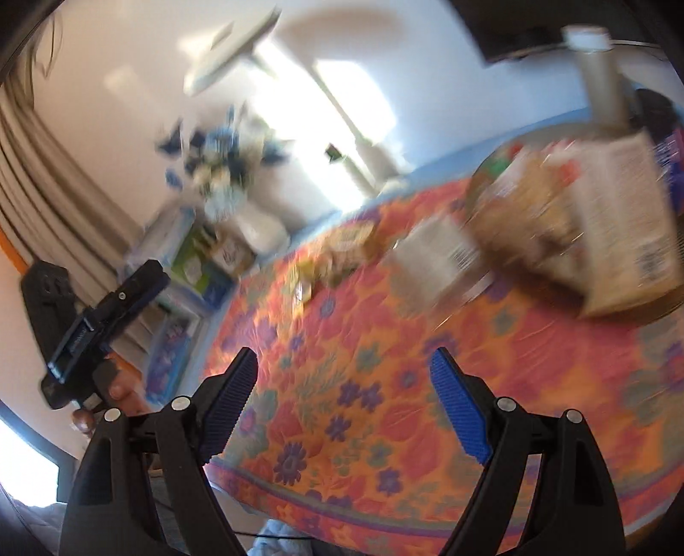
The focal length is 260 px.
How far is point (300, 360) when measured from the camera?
0.332m

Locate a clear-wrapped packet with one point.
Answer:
(440, 261)

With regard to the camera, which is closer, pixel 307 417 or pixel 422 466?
pixel 422 466

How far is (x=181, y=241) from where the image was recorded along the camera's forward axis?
0.608 meters

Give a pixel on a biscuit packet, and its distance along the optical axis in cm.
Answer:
(342,253), 36.0 cm

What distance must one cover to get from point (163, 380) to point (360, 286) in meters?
0.604

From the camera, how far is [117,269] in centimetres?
63.8

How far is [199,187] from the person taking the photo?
47.8cm

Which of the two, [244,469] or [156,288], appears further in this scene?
[244,469]

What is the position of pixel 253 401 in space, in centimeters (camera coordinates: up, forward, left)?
(-16.9, 33.4, 12.5)

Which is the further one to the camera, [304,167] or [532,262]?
[304,167]

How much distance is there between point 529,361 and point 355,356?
0.179 meters

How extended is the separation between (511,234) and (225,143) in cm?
47.1

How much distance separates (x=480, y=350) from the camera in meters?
0.197

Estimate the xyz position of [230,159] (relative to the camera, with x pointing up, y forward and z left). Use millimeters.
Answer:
(248, 459, 224)

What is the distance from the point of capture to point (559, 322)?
0.160m

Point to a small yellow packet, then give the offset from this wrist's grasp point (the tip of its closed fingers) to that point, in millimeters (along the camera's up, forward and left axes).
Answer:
(301, 291), offset (24, 259, 61)

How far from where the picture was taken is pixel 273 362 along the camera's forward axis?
0.361 metres

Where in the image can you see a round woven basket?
(659, 314)

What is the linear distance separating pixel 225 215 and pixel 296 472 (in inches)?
19.75

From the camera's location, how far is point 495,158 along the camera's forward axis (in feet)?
0.726
